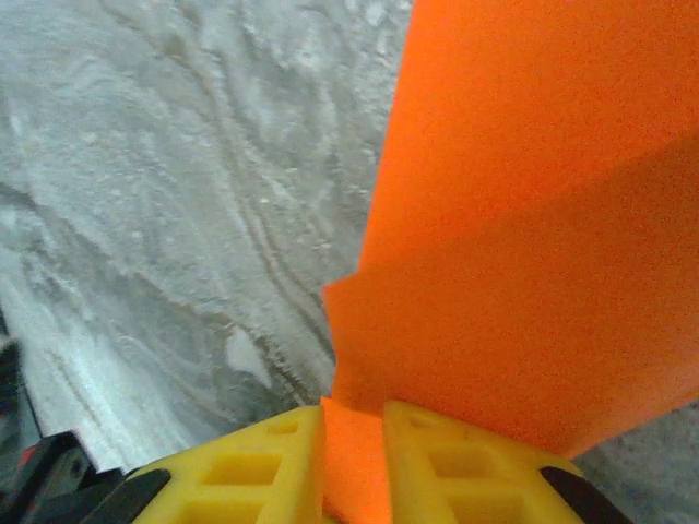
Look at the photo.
The depth of pixel x=448, y=413 is 7.8 cm.
Looking through the camera, pixel x=213, y=24 is about 10.4 cm away.
The paper at x=524, y=240 appears at a camera distance of 6.3 cm.
Between pixel x=525, y=397 and pixel x=115, y=299, the object deeper in the scene is pixel x=115, y=299.
Along the camera's viewing axis, pixel x=169, y=159 is 13.2 cm out.
Seen from the camera, pixel x=43, y=177 lies at a depth of 20.4 cm.
The camera sees pixel x=59, y=107 at a depth of 17.2 cm.
In the real scene, pixel x=169, y=159 and pixel x=59, y=107 are separated by 8.0 cm, point to point.
